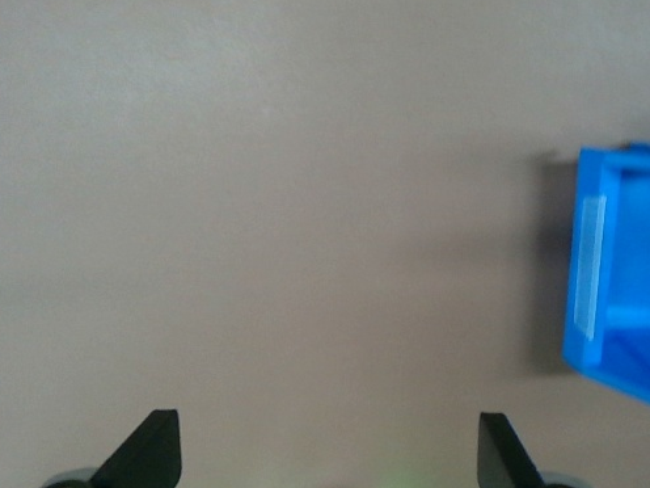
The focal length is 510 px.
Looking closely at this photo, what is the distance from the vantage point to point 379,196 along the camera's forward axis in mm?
571

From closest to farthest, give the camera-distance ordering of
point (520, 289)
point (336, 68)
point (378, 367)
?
1. point (336, 68)
2. point (520, 289)
3. point (378, 367)

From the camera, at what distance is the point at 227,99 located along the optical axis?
558mm

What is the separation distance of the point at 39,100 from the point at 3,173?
0.098m

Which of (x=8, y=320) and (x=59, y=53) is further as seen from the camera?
(x=8, y=320)

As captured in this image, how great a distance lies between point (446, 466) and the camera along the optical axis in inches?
25.76

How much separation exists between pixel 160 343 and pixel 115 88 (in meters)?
0.300

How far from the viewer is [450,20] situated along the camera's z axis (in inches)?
20.38

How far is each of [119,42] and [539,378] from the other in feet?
2.023

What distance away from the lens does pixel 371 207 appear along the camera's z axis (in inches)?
22.64

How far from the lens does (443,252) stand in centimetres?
58.1

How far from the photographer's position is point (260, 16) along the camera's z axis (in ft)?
1.751

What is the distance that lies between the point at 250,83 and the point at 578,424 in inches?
22.61

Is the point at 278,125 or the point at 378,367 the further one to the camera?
the point at 378,367

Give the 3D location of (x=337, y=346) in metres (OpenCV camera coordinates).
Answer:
(0.016, 0.126, 0.622)

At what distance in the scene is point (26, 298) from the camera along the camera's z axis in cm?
64.0

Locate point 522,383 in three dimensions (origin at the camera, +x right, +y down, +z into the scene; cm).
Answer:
(24.7, 17.5, 61.4)

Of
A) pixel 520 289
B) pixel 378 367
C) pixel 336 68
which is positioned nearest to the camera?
pixel 336 68

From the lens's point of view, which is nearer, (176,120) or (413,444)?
(176,120)

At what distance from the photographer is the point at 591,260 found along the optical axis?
50.5 cm

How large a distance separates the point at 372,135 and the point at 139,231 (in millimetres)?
291

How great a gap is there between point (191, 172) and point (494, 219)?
0.345m

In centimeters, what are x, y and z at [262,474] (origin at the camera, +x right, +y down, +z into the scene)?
(-8.3, 30.8, 67.9)
